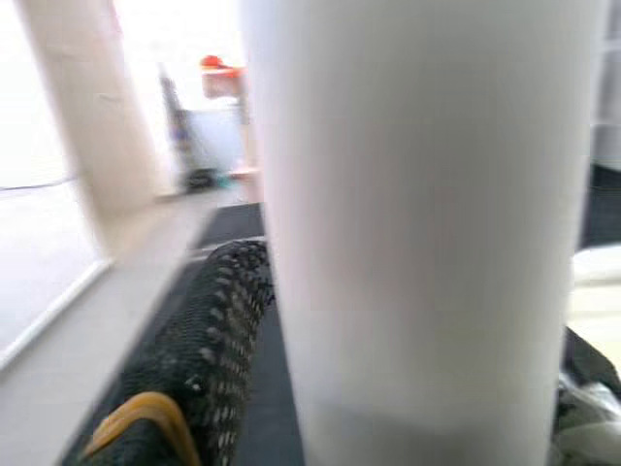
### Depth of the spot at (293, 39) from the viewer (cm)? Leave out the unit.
4.1

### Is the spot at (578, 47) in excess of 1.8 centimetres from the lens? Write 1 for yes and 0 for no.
1

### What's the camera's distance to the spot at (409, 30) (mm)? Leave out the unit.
41

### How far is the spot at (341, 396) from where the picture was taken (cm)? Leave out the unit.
6.0

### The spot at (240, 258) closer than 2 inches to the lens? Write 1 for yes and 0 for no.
0

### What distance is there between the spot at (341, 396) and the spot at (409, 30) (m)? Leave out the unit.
0.051

